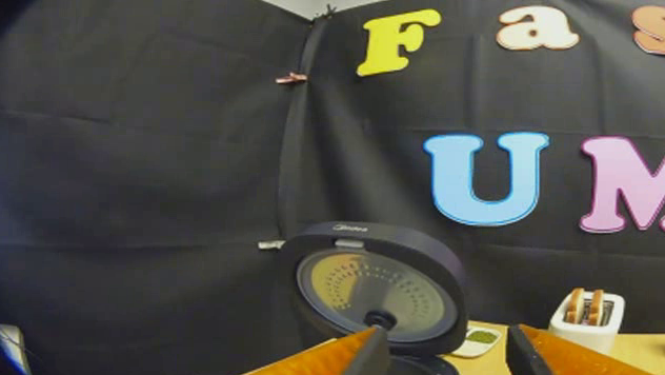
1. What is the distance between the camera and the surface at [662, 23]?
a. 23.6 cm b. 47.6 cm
b
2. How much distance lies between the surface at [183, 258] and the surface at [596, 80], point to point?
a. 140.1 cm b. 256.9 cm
a
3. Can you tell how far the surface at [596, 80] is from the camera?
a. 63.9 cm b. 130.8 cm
a
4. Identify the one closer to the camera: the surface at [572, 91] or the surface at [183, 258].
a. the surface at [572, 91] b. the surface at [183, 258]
a
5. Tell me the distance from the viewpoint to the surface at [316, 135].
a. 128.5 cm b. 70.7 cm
a
